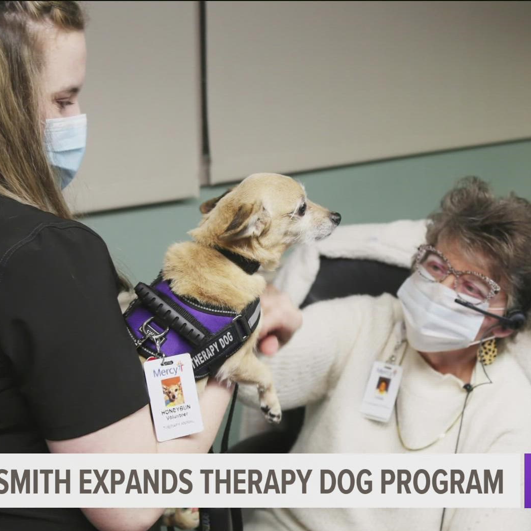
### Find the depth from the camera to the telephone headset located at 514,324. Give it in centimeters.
174.1

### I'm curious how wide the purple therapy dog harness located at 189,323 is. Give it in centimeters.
15.7

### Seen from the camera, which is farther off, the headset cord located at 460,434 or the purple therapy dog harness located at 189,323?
headset cord

